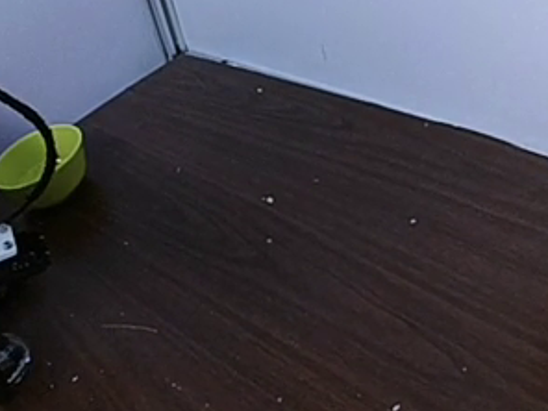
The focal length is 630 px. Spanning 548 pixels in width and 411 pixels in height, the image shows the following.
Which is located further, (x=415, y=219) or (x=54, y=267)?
(x=54, y=267)

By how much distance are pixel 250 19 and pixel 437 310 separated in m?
0.472

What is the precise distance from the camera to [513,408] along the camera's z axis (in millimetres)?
360

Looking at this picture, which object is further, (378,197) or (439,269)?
(378,197)

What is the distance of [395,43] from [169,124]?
0.285 metres

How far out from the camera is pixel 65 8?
0.805 metres

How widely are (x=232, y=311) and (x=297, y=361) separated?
2.98 inches

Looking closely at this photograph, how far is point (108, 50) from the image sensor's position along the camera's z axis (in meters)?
0.875

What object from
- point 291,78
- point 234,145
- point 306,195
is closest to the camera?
point 306,195

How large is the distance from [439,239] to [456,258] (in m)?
0.025

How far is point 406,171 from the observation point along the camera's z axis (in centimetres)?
56.7

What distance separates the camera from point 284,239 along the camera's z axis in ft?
1.755

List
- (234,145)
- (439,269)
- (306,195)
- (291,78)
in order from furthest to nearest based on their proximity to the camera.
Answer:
(291,78) > (234,145) > (306,195) > (439,269)

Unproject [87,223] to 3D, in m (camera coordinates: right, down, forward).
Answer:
(-0.190, 0.017, 0.625)

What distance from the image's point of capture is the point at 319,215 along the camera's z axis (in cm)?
54.7

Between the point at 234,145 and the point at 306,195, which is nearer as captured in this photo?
the point at 306,195

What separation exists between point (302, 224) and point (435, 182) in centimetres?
12.5

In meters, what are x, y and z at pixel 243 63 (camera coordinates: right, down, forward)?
(-0.043, -0.187, 0.823)

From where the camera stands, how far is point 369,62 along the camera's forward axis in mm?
655

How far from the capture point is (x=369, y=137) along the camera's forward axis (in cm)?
62.0

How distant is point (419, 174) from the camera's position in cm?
55.7

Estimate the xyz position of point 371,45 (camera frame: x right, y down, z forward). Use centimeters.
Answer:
(9.9, -16.8, 64.0)

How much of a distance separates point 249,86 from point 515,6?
0.366m
